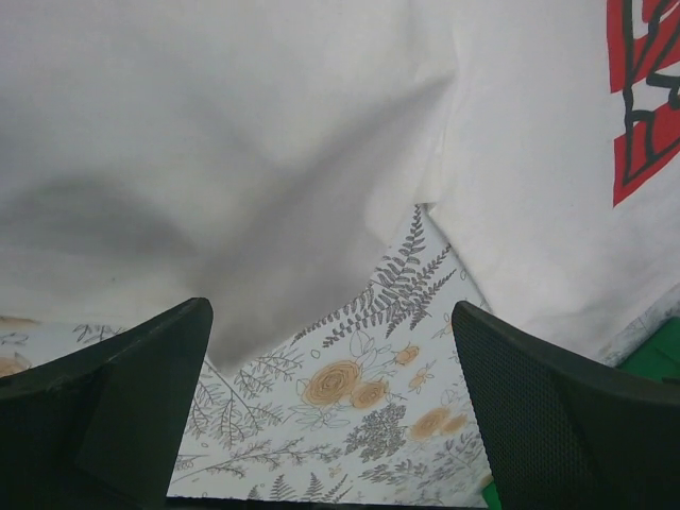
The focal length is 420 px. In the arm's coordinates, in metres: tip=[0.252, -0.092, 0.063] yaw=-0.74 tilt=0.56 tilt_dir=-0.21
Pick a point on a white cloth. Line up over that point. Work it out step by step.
White cloth: at (232, 153)
Where the gripper would land: (276, 243)
Error right in the picture: about -0.014 m
Error up in the picture: about 0.044 m
Picture right, in the arm's axes = (cos(yaw), sin(yaw)) = (cos(-0.74), sin(-0.74)) = (0.738, -0.674)
Picture up, in the arm's axes = (-sin(yaw), cos(yaw)) = (0.674, 0.738)
Move = error right * picture right + error up * picture up = -0.014 * (0.738, -0.674) + 0.044 * (0.674, 0.738) = (0.019, 0.042) m
Goal = tip + move = (0.252, -0.092) + (0.019, 0.042) = (0.271, -0.050) m
Distance to move = sqrt(0.019^2 + 0.042^2) = 0.046 m
Lined up before moving (within 0.02 m)? 0.046 >= 0.02, so no
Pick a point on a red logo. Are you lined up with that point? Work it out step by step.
Red logo: at (648, 143)
Where the gripper would land: (276, 243)
Error right in the picture: about 0.262 m
Error up in the picture: about 0.005 m
Picture right, in the arm's axes = (cos(yaw), sin(yaw)) = (cos(-0.74), sin(-0.74)) = (0.738, -0.674)
Picture up, in the arm's axes = (-sin(yaw), cos(yaw)) = (0.674, 0.738)
Move = error right * picture right + error up * picture up = 0.262 * (0.738, -0.674) + 0.005 * (0.674, 0.738) = (0.197, -0.173) m
Goal = tip + move = (0.252, -0.092) + (0.197, -0.173) = (0.449, -0.265) m
Distance to move = sqrt(0.197^2 + (-0.173)^2) = 0.262 m
Lined up (within 0.02 m)? 0.262 >= 0.02, so no
